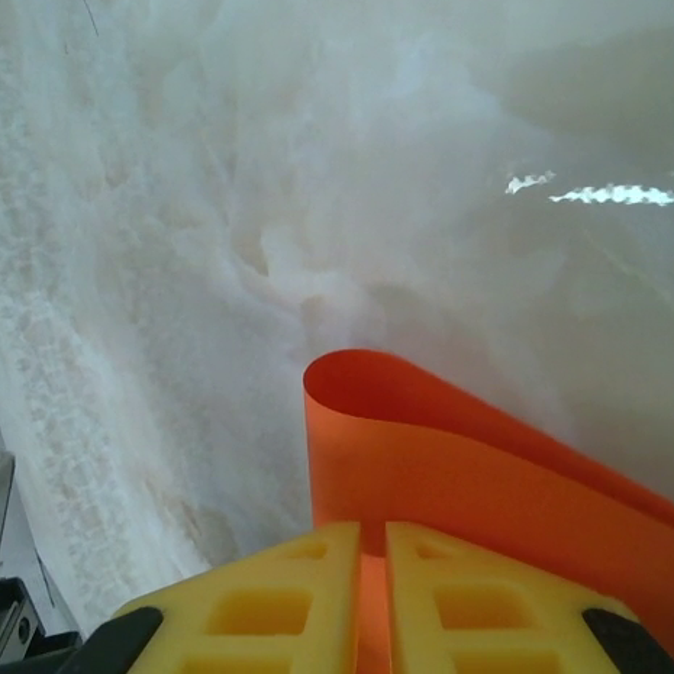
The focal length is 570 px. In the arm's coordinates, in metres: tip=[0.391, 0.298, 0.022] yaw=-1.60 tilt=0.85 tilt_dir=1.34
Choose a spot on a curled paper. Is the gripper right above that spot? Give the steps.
Curled paper: at (487, 480)
Going straight down, the gripper lands at: (426, 517)
Error right in the picture ≈ 0.017 m
Error up in the picture ≈ 0.019 m
Picture right, in the arm's axes = (cos(yaw), sin(yaw)) = (cos(-1.60), sin(-1.60)) = (-0.029, -1.000)
Picture up, in the arm's axes = (-sin(yaw), cos(yaw)) = (1.000, -0.029)
Move = error right × picture right + error up × picture up = 0.017 × (-0.029, -1.000) + 0.019 × (1.000, -0.029) = (0.019, -0.018) m
Target = tip + move = (0.391, 0.298) + (0.019, -0.018) = (0.410, 0.280) m
Distance to move = √(0.019² + (-0.018)²) = 0.026 m
Lined up (within 0.02 m)? 0.026 ≥ 0.02, so no
